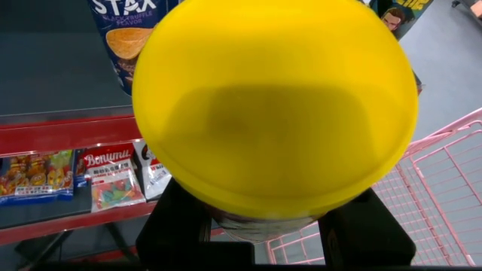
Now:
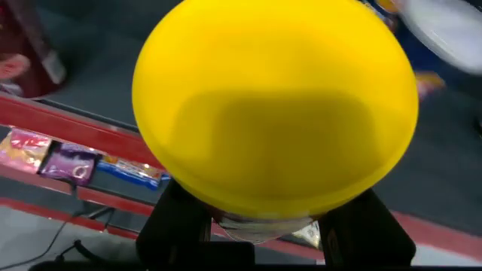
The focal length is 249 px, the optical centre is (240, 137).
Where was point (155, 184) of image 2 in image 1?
[70, 193]
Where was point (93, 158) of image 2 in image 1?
out of view
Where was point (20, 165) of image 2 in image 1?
out of view
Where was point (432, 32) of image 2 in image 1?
out of view
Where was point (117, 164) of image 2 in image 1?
[15, 192]
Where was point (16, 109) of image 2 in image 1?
out of view
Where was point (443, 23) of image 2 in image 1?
out of view
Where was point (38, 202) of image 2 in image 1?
out of view
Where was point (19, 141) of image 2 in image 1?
out of view
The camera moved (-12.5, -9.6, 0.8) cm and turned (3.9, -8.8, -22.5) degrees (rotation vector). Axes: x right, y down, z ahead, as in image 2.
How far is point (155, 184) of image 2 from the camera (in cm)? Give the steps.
In image 1: (70, 193)
Lens distortion: small
With the camera's turn undone = (70, 193) rotated by (-3.9, 8.8, 22.5) degrees = (109, 148)
Parallax in x = 109 - 155 = -46 px
Pixels from centre = 109 - 240 = -131 px
Depth = (focal length × move right - pixels from centre × move ahead) / parallax = (249 × (-12.5) - (-131) × 0.8) / (-46) = (-3112.5 - (-104.8)) / (-46) = -3007.7 / (-46) = 65.4 cm
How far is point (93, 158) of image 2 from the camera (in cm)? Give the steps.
In image 1: out of view, so can't triangulate
Depth by eye ≈ 66.9 cm
